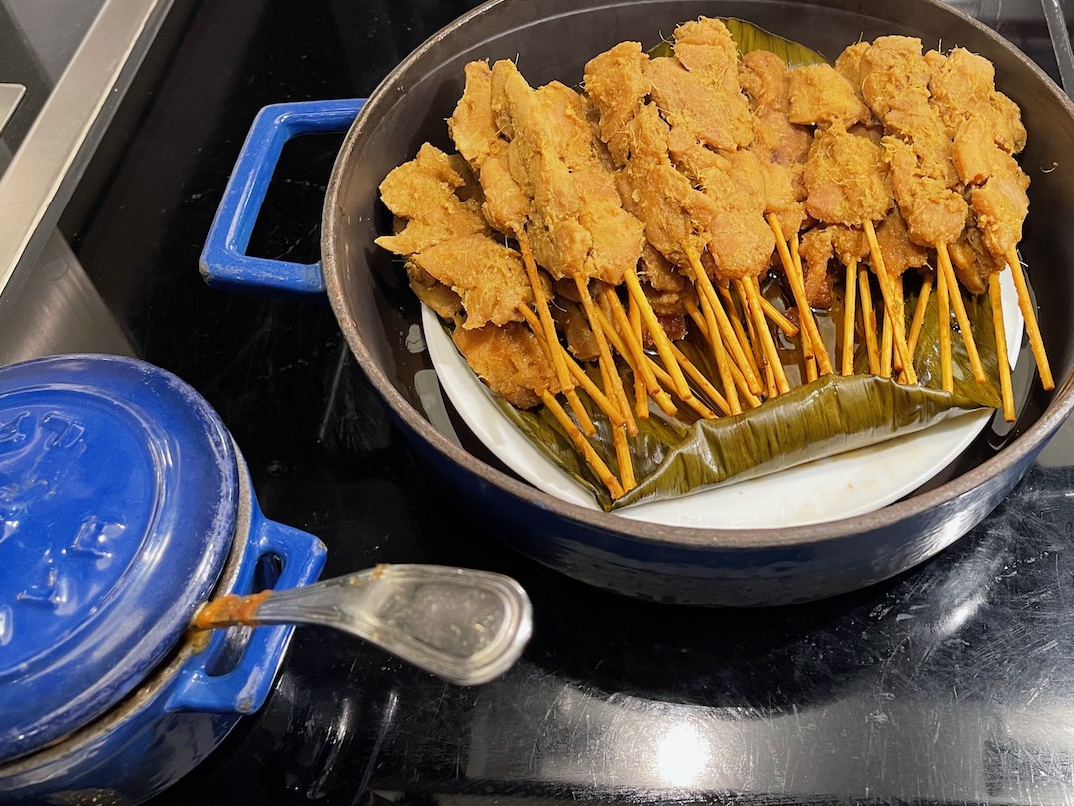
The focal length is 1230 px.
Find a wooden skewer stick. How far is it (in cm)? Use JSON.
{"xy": [553, 338], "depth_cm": 43.7}
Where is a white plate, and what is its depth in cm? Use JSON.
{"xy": [739, 497], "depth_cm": 42.7}
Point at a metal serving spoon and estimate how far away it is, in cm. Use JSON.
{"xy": [402, 615], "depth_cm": 31.6}
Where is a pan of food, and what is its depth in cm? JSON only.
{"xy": [725, 263], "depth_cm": 44.8}
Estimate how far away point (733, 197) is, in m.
0.458
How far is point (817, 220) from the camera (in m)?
0.474
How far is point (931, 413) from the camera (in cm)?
43.2
